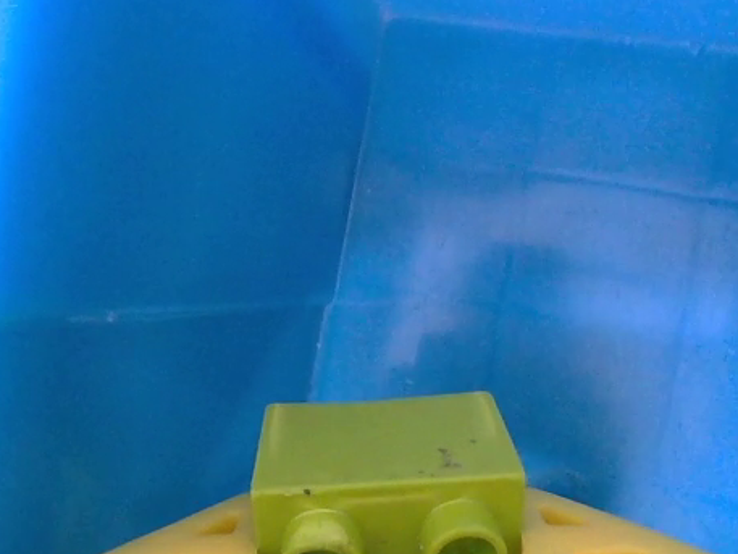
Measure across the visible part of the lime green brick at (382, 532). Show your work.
Physical span ≈ 3.0 cm
Edge pixels: (257, 532), (519, 532)
Apparent span = 519 - 257 = 262 px
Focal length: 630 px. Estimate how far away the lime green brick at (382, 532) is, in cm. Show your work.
Depth = focal length · physical span / apparent span = 630 · 3.0 / 262 = 7.2 cm
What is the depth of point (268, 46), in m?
0.103
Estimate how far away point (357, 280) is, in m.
0.157
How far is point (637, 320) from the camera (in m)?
0.145
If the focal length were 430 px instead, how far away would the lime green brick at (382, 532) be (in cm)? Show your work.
Depth = focal length · physical span / apparent span = 430 · 3.0 / 262 = 4.9 cm
